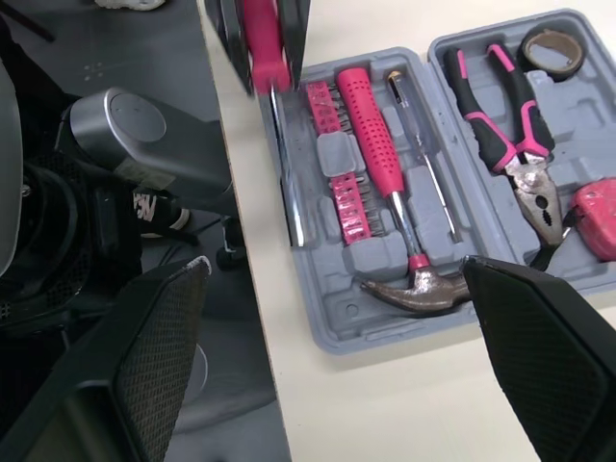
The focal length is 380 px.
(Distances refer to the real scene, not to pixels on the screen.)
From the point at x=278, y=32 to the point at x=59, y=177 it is 20.1 centimetres.
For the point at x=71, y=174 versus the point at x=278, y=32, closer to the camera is the point at x=278, y=32.
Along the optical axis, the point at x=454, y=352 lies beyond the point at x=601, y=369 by 16.8 centimetres.
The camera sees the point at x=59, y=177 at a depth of 27.1 centimetres.
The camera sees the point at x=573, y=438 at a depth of 6.3 centimetres.
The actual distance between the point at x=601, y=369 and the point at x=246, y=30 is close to 17.7 centimetres.
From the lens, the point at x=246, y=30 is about 17.1 centimetres away.
